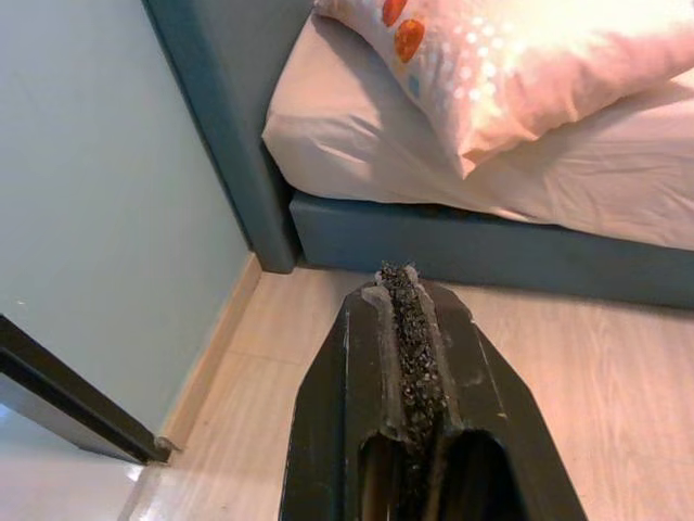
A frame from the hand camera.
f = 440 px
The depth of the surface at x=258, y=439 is 0.783 meters.
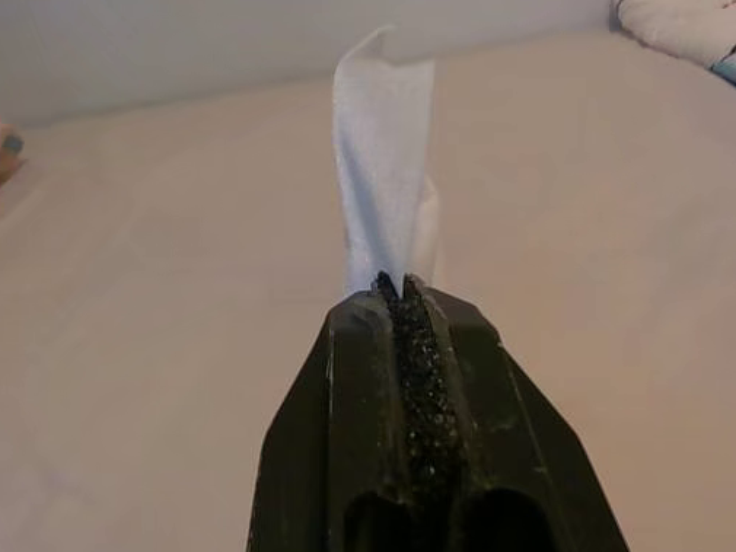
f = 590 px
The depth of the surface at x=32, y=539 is 0.278 meters.
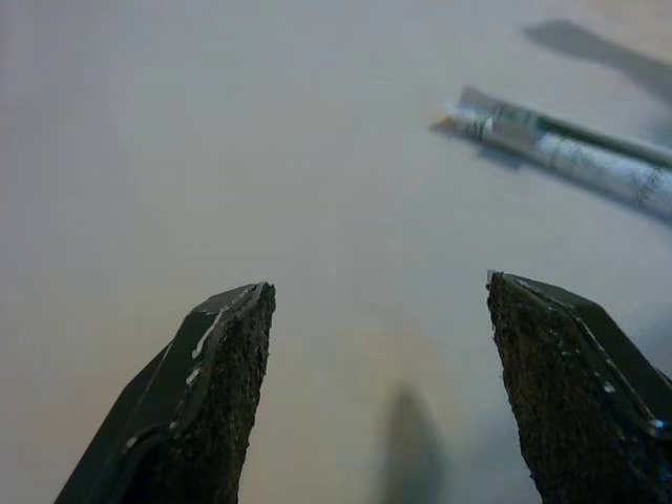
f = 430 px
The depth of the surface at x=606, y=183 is 0.197 meters.
